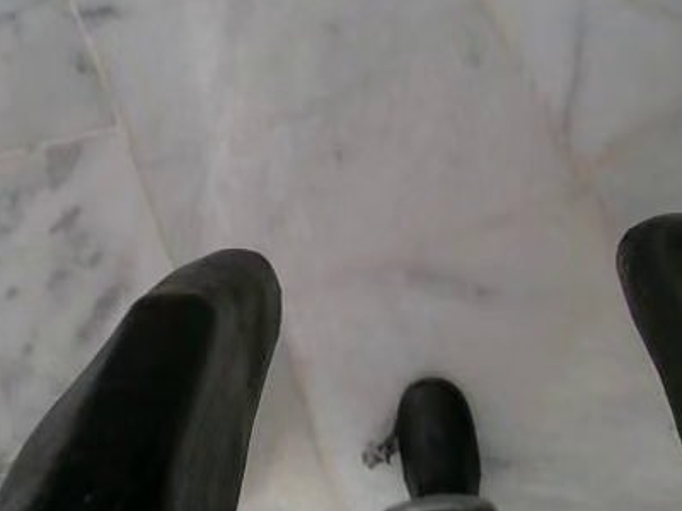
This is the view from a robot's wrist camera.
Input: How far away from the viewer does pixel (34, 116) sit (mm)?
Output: ~711 millimeters.
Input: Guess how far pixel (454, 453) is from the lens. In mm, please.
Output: ~614 millimeters.
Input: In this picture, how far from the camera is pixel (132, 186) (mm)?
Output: ~698 millimeters.
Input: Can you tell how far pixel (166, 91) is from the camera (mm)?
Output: ~690 millimeters.
